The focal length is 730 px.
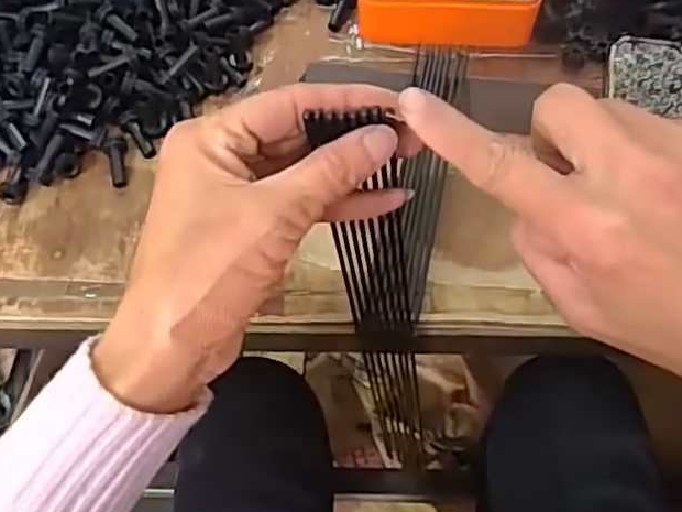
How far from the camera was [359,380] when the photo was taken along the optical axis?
1145mm

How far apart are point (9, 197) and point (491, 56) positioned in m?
0.38

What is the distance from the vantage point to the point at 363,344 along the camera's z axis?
0.48m

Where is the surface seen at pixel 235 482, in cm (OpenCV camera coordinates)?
(-7.0, 14.9, 50.5)

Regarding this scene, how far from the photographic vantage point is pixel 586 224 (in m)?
0.23

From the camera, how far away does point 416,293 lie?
0.48 meters

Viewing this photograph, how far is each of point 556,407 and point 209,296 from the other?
0.36m

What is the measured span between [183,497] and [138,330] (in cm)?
29.4

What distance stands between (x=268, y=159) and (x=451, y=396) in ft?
2.75

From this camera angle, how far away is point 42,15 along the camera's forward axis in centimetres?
52.4

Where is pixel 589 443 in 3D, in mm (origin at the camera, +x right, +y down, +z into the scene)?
(171, 127, 518)

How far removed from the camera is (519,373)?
1.867 ft

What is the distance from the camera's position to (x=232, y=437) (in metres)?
0.51

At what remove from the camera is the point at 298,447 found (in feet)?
1.72

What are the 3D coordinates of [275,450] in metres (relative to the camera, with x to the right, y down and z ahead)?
(-0.045, 0.131, 0.516)

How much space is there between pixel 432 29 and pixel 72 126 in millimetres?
289

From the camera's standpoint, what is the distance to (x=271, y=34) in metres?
0.59
